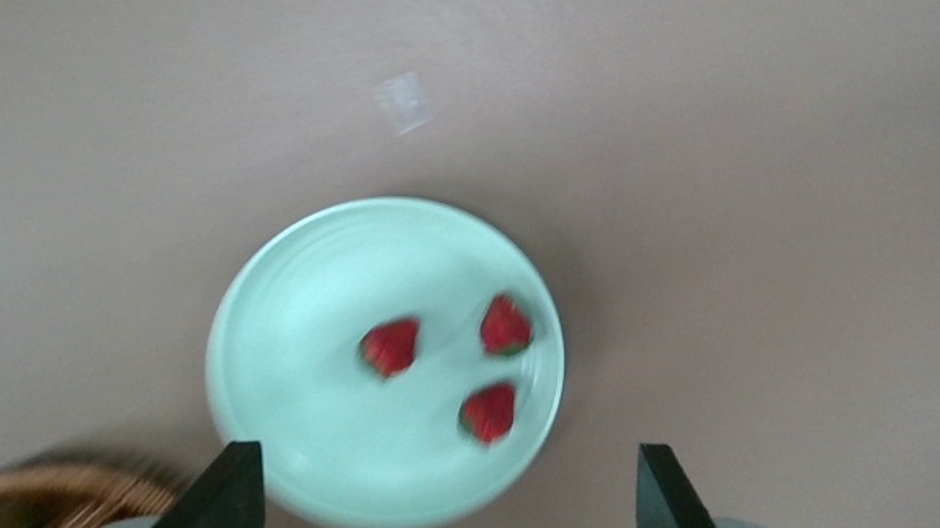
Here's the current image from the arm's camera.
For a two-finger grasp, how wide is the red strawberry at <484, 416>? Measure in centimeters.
3.1 centimeters, roughly.

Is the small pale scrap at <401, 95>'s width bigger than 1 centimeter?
yes

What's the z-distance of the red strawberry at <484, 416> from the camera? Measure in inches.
Its depth is about 14.4 inches.

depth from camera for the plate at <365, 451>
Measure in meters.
Approximately 0.383 meters.

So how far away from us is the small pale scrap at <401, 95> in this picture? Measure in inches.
I'd say 14.1 inches.

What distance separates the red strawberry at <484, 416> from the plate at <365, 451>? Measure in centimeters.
That's roughly 8.0 centimeters.

